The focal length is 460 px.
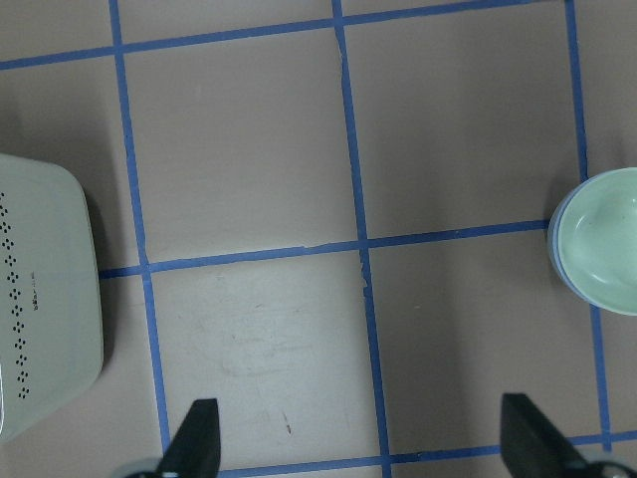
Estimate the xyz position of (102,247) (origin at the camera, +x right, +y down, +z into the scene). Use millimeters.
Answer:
(-242, 10, 504)

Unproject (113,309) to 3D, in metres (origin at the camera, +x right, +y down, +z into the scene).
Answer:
(-0.230, 0.078, 0.506)

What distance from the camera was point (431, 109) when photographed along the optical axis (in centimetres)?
48.7

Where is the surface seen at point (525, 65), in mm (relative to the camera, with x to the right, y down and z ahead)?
(212, -182, 483)

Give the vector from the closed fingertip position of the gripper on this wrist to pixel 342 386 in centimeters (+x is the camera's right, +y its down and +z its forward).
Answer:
(1.0, 10.4, 34.2)

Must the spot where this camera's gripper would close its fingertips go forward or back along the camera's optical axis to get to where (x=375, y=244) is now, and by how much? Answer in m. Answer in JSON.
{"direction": "forward", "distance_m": 0.335}

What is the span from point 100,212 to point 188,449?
44.7cm

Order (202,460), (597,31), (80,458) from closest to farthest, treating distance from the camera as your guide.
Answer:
(202,460), (597,31), (80,458)

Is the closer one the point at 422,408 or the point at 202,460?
the point at 202,460

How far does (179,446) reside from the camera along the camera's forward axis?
4.57 inches

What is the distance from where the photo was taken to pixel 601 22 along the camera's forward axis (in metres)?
0.479

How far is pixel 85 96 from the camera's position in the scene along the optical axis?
49.7 cm

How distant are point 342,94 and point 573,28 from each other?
251mm

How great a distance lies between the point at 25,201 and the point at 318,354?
315 millimetres

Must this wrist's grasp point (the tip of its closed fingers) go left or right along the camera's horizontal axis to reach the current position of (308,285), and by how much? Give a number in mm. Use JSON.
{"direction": "left", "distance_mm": 28}

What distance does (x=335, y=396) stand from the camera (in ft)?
1.650

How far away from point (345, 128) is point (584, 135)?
252 millimetres

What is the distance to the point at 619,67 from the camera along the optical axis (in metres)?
0.481

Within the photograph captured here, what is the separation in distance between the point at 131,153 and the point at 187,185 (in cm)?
7.0

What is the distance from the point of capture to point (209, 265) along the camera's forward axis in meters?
0.501

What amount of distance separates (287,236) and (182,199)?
120mm

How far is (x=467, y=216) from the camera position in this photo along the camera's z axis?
0.491 metres

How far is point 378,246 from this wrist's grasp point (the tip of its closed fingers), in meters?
0.342

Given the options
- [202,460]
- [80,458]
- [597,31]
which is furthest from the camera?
[80,458]

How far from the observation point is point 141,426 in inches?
20.11

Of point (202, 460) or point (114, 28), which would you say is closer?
point (202, 460)
